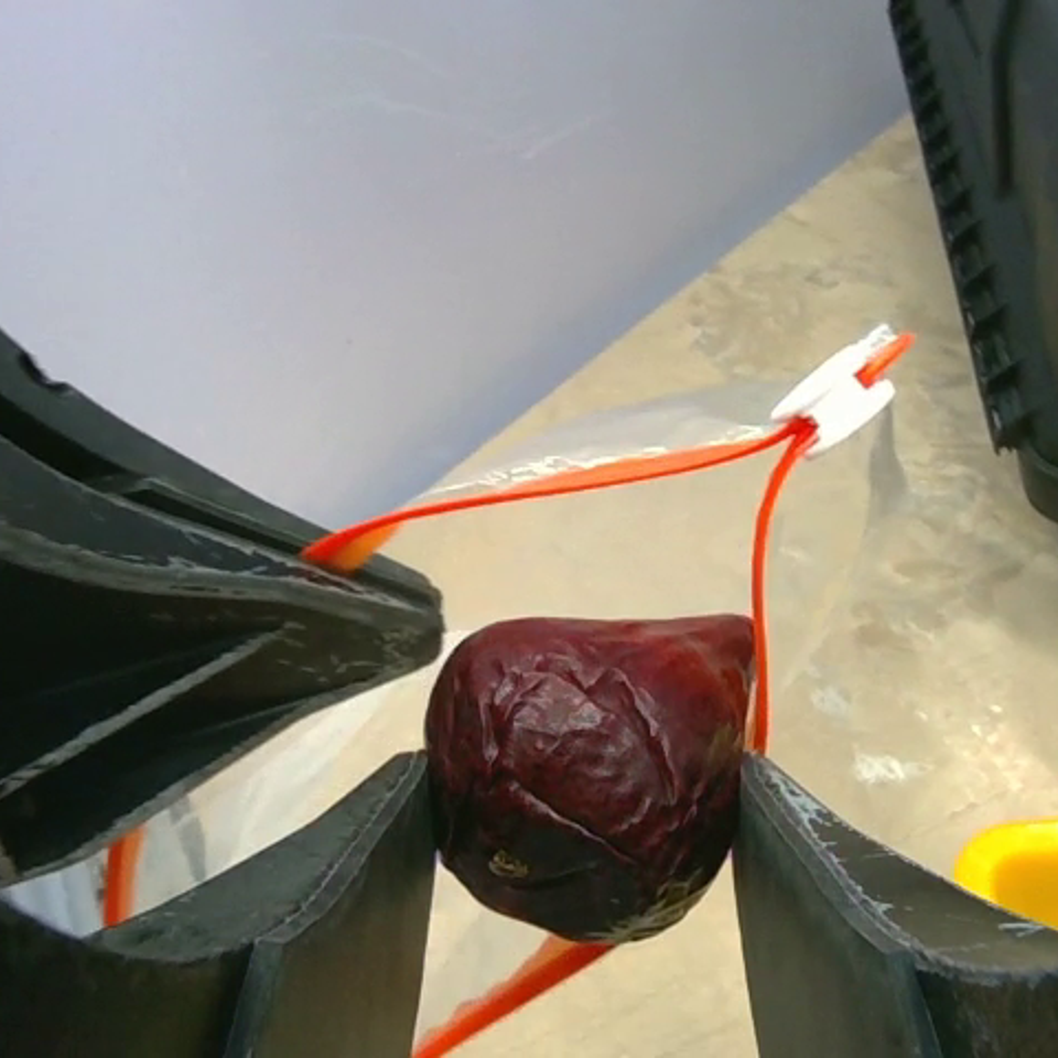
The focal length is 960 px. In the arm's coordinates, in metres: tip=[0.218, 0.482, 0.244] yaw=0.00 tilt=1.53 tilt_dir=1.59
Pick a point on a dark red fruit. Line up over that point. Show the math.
Dark red fruit: pixel (587, 710)
Where the gripper would land: (585, 776)
Gap right in the image ≈ 0.009 m
Gap up in the image ≈ -0.005 m (measured parallel to the ground, though from here the point appears above the landing spot)
Image right, in the arm's axes = (cos(yaw), sin(yaw)) = (cos(0.00), sin(0.00)) = (1.000, 0.000)
Image up, in the arm's axes = (-sin(yaw), cos(yaw)) = (0.000, 1.000)
Move = gap right × image right + gap up × image up = 0.009 × (1.000, 0.000) + (-0.005) × (0.000, 1.000) = (0.009, -0.005) m
Target = tip + move = (0.218, 0.482) + (0.009, -0.005) = (0.227, 0.477) m
Length of the move = √(0.009² + (-0.005)²) = 0.010 m
Lined up already (within 0.02 m)? 0.010 < 0.02, so yes
